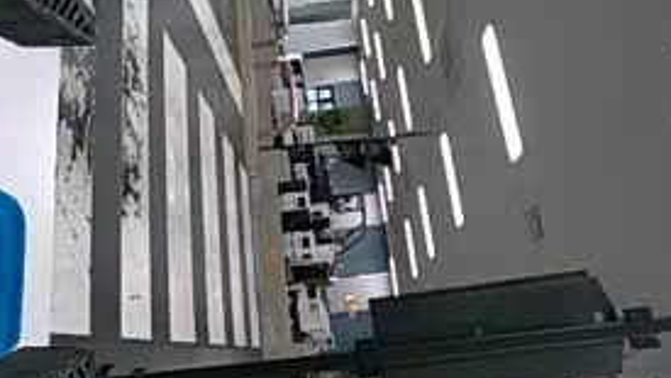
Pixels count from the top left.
> Between the point at 308,106 and the point at 113,323, which is further from where the shot was taken?
(1) the point at 113,323
(2) the point at 308,106
(2)
> Is it the case that the point at 538,262 is closer to the camera than the point at 247,323?
(1) No
(2) Yes
(2)
> I need the depth offset of the point at 394,181 relative to the point at 547,130, please.
(1) 692 centimeters
(2) 1350 centimeters
(3) 355 centimeters
(3)
> How far back from the lens is the point at 401,376?
(1) 91 centimeters
(2) 158 centimeters
(2)
> how far between the point at 113,323 and the point at 547,130
(1) 167 centimeters
(2) 575 centimeters
(3) 310 centimeters
(3)
